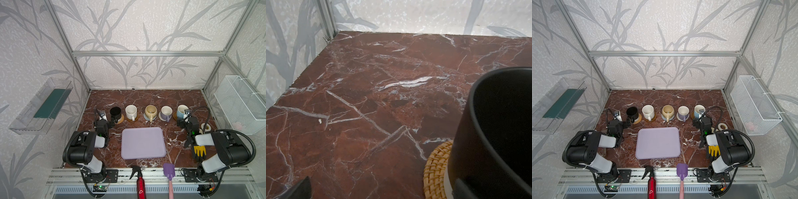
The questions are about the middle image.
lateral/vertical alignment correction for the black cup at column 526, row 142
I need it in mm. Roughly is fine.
The offset is 115 mm right and 9 mm up.

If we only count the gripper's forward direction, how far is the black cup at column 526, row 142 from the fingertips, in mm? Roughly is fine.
I'd say 28 mm.

